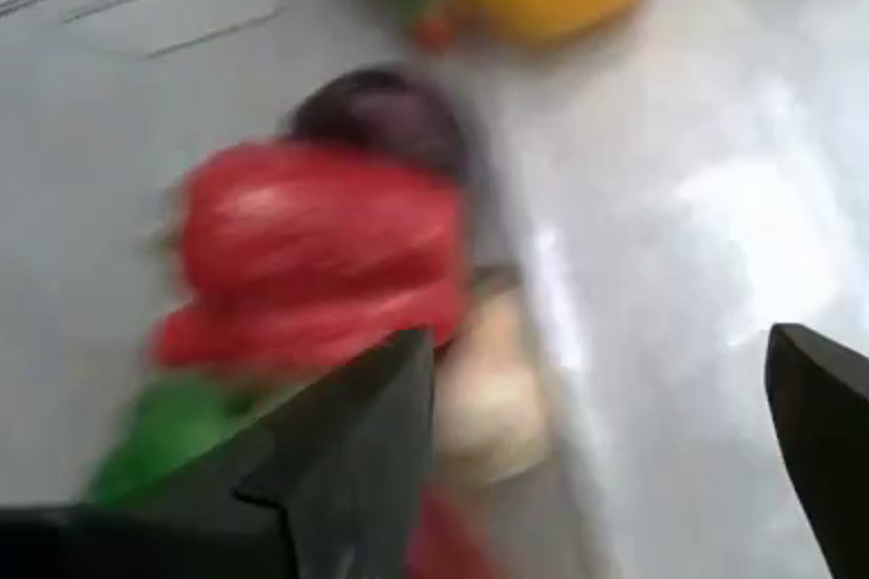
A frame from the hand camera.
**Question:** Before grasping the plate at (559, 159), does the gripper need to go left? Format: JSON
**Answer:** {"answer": null}

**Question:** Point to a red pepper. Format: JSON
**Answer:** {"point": [313, 254]}

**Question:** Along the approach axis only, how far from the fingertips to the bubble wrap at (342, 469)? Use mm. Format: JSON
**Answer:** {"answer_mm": null}

